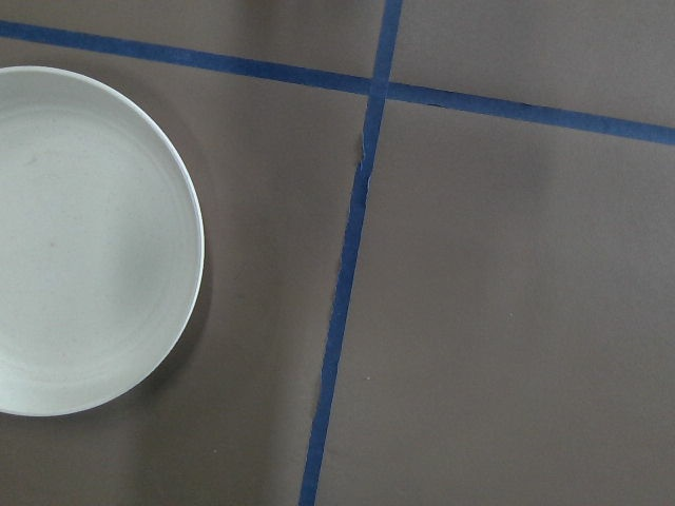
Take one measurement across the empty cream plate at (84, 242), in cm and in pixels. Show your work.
Real size ≈ 19.2 cm
Edges: (102, 83), (102, 404)
Apparent size = 404 − 83 = 321 px
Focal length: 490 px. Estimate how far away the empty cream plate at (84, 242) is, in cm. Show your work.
Distance from the camera = focal length × real size / apparent size = 490 × 19.2 / 321 = 29.3 cm
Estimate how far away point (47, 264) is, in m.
0.31
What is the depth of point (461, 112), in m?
0.30
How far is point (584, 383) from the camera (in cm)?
30.4
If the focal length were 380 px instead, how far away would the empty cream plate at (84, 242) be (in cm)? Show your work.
Distance from the camera = focal length × real size / apparent size = 380 × 19.2 / 321 = 22.7 cm
